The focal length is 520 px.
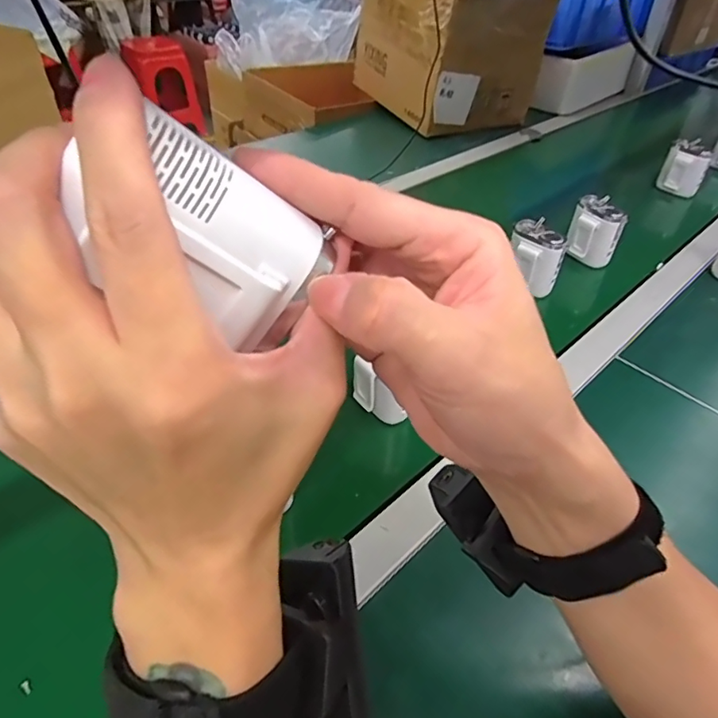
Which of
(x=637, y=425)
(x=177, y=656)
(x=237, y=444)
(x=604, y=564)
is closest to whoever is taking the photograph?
(x=237, y=444)

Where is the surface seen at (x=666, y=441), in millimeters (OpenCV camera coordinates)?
(310, 82, 531)

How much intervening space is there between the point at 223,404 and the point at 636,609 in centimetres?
20.8

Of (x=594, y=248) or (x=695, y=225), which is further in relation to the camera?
(x=695, y=225)

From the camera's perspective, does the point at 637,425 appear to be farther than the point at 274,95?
No

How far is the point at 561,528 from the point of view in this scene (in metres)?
0.214

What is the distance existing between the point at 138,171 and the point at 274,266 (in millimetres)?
51

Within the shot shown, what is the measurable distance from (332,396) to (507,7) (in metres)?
1.063

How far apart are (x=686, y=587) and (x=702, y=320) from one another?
0.538m

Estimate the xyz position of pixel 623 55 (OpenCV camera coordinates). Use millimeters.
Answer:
(678, -778, 1289)

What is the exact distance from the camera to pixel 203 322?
0.130 m

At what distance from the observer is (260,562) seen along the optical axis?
0.581ft

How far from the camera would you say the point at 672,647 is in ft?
0.780

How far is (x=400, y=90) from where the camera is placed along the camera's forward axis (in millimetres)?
1106

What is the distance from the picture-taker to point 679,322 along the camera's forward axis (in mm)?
653

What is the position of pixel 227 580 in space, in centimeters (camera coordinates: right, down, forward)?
(-4.1, 6.8, 16.7)

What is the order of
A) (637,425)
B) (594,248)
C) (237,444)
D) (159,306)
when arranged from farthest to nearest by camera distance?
(594,248) → (637,425) → (237,444) → (159,306)

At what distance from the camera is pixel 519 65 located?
1035 mm

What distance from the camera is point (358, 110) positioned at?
1136 millimetres

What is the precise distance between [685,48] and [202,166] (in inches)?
77.71

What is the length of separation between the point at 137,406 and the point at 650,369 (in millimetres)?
594

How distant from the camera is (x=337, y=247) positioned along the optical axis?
18.0cm

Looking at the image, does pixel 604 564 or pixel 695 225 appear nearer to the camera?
pixel 604 564
